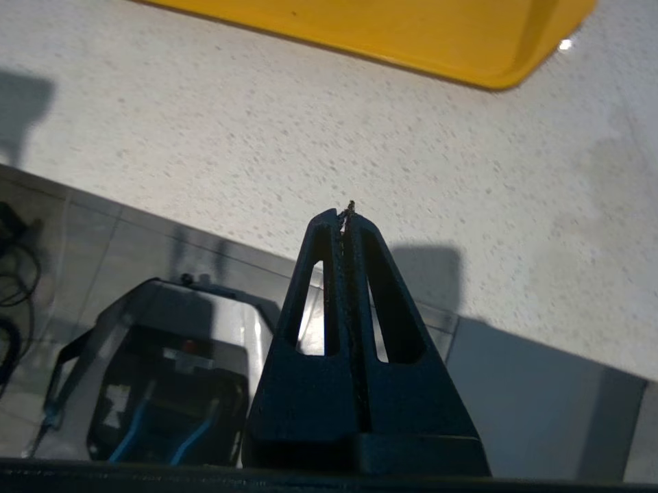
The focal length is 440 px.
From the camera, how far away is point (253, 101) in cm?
33.2

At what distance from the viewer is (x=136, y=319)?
0.910 metres

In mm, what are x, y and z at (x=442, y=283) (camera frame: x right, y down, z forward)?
(78, 25, 311)

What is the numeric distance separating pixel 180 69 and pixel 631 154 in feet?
1.104

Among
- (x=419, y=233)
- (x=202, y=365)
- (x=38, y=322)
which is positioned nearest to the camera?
(x=419, y=233)

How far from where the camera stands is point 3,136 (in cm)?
34.3

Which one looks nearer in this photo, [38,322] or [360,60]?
[360,60]

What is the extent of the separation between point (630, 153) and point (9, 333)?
55.99 inches

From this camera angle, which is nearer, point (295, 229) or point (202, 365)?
point (295, 229)

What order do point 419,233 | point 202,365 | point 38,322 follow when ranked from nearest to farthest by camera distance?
point 419,233 → point 202,365 → point 38,322

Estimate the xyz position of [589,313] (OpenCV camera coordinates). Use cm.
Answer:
(17.8, 4.6, 31.5)

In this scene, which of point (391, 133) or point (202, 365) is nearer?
point (391, 133)

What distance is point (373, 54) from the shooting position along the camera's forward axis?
0.333 m

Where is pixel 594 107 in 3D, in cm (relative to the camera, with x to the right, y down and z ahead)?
(18.8, -9.9, 32.7)

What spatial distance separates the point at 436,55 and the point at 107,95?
25.7cm

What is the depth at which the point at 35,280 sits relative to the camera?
1210mm

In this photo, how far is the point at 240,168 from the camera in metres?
0.325

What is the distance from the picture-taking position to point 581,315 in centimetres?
31.4

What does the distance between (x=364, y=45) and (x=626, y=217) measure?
8.84 inches

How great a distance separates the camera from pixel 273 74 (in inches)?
13.18

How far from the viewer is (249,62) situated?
1.101ft

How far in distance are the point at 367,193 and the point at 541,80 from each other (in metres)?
0.154

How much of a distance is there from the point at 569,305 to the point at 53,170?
397 mm
